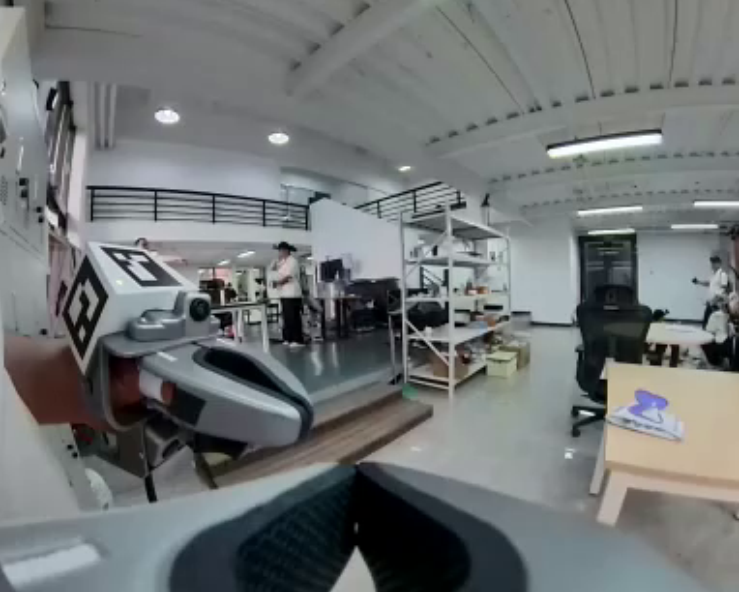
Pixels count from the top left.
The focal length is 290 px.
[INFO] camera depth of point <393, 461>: 187.3 centimetres.
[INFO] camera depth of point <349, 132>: 305.1 centimetres.
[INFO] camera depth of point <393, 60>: 204.0 centimetres.
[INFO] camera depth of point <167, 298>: 19.8 centimetres.
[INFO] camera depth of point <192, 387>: 14.9 centimetres.
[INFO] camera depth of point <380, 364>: 339.2 centimetres.
